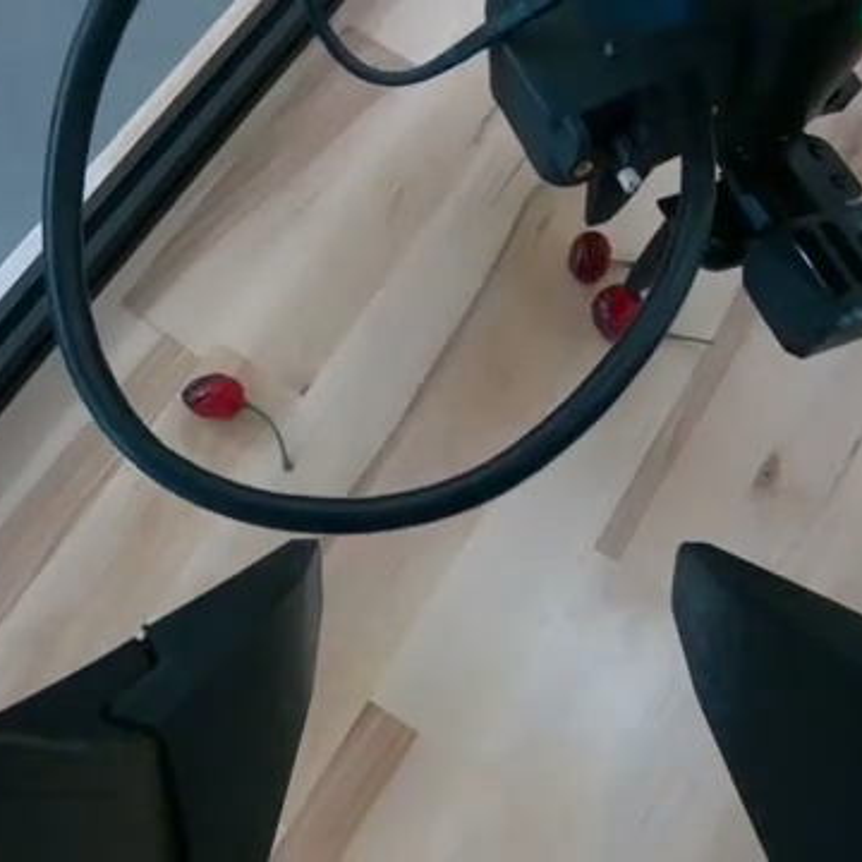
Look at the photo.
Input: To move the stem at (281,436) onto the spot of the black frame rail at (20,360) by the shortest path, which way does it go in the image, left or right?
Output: Left
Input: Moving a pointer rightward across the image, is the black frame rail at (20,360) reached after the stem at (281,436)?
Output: No
